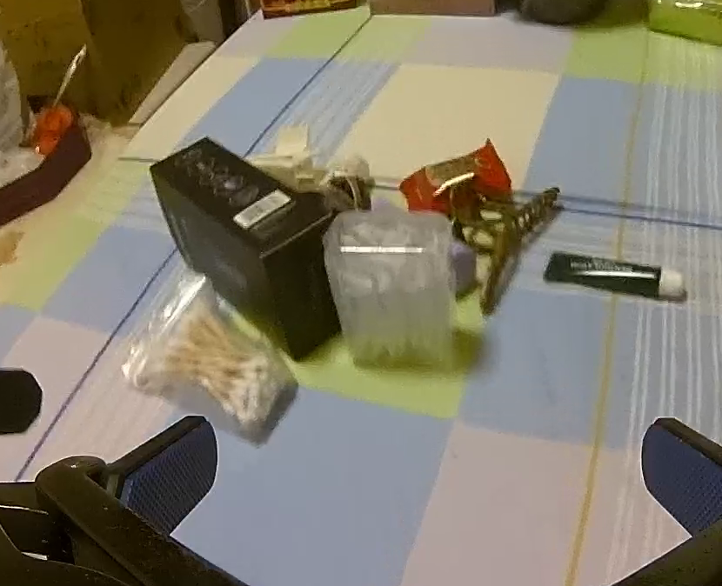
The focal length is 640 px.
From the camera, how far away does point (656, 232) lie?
0.372 m

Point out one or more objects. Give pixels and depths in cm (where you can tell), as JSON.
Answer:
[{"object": "dark tube", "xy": [611, 272], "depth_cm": 34.6}, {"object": "red snack packet", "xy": [458, 179], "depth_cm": 40.2}, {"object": "clear plastic tub", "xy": [393, 288]}, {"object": "black product box", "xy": [250, 240], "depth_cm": 30.3}]

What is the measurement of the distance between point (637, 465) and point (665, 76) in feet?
1.206

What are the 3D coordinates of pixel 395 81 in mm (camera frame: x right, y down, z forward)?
(27, -181, 536)

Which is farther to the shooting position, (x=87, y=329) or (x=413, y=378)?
(x=87, y=329)

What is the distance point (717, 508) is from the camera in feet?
0.305

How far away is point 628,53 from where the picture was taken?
521mm

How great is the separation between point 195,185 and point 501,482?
0.220m

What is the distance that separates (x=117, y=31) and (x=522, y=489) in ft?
3.938

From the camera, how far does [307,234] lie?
306mm

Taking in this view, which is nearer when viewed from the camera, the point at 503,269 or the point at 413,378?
the point at 413,378

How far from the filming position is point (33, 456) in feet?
1.073

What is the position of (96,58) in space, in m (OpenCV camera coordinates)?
(-0.506, -0.432, 1.099)

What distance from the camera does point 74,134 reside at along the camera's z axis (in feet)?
3.371

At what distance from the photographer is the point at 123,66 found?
1191mm

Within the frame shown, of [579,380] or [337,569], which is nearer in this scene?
[337,569]

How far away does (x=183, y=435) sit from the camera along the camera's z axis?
0.376ft

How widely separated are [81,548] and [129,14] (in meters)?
1.330
